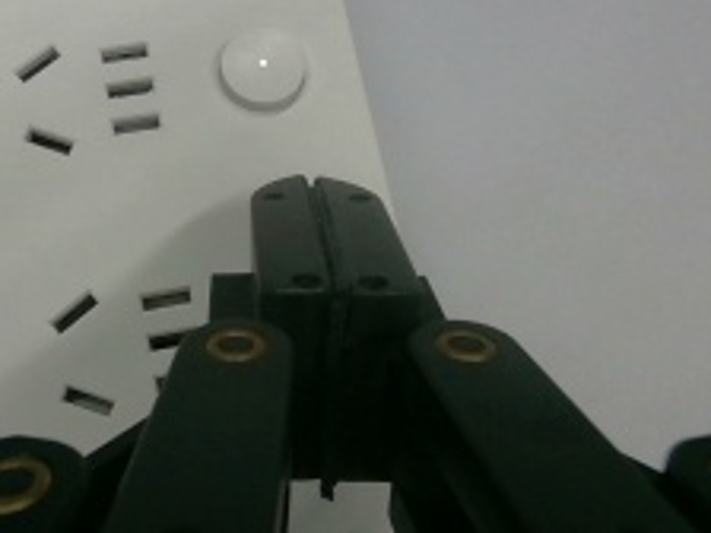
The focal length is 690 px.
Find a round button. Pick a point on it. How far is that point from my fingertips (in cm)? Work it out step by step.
Where the fingertips would meet: at (294, 243), depth ≈ 10.8 cm
Round button: at (268, 68), depth ≈ 11.9 cm
Forward = object depth - fingertip depth = 11.9 - 10.8 = 1.1 cm
Right of the fingertips ≈ -0.4 cm
Down from the fingertips ≈ -3.1 cm
Distance = √(forward² + right² + down²) = √(1.1² + (-0.4)² + (-3.1)²) = 3.3 cm
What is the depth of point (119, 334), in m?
0.111
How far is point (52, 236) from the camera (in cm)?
11.3
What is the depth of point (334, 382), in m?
0.082
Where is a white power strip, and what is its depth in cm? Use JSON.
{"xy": [147, 131], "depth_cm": 11.7}
